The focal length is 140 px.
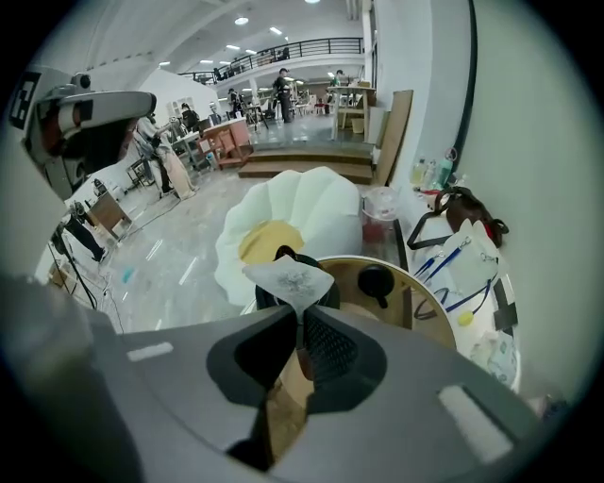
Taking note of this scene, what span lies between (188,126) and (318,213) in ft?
12.220

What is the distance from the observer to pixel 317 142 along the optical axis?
182.2 cm

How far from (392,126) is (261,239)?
62.25 inches

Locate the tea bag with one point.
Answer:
(289, 279)

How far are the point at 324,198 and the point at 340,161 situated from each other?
1.256 meters

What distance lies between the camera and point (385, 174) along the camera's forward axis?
1.229 meters

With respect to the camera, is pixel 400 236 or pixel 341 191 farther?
pixel 400 236

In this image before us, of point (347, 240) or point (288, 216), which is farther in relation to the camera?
point (288, 216)

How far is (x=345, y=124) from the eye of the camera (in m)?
2.226

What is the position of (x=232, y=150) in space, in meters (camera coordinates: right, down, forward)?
(-1.123, -1.431, 1.972)

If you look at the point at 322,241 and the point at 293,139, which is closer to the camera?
the point at 322,241

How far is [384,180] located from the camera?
123.5cm

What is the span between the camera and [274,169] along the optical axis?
174.0 centimetres

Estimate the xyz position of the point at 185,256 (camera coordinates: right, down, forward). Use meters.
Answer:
(-1.053, 0.154, 1.085)

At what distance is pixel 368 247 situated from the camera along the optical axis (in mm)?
979

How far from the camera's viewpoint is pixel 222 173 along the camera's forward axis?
7.191 ft

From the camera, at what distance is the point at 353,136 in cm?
192.0

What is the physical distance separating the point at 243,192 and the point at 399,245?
5.558 feet
